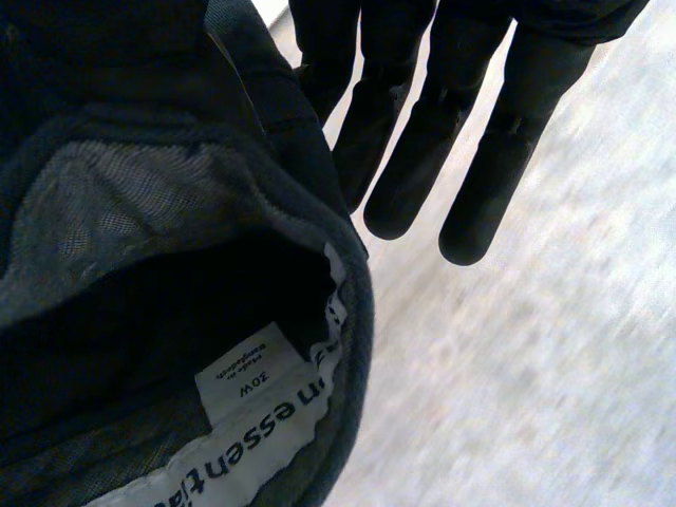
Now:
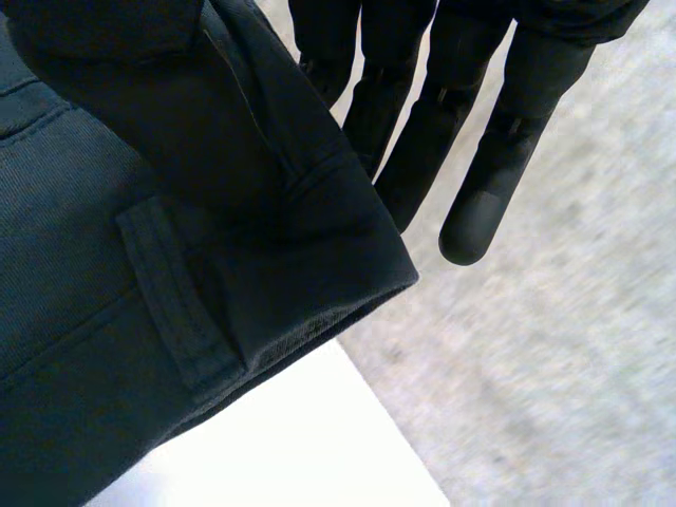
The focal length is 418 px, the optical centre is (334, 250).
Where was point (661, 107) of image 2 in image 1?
[582, 269]
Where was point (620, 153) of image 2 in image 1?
[558, 314]
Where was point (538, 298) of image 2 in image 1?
[513, 481]
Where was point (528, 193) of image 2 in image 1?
[479, 360]
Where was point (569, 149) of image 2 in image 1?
[509, 312]
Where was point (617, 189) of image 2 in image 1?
[564, 350]
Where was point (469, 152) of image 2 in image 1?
[412, 320]
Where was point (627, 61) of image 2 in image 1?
[542, 229]
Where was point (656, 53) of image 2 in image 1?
[563, 222]
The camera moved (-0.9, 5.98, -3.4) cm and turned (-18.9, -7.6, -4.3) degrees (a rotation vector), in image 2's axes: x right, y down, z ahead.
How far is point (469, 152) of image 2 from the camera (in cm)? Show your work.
Same point in image 1: (412, 320)
Lens distortion: small
Corrected for the turn = (412, 320) rotated by (18.9, 7.6, 4.3) degrees = (471, 189)
Shift in y = 189 - 152 = 37 px
Pixels from centre = 189 - 250 = -61 px
Depth = (focal length · move down - pixels from centre · move ahead) / shift = (418 · 5.98 - (-61) · (-3.4)) / 37 = (2499.64 - 207.4) / 37 = 2292.24 / 37 = 62.0 cm
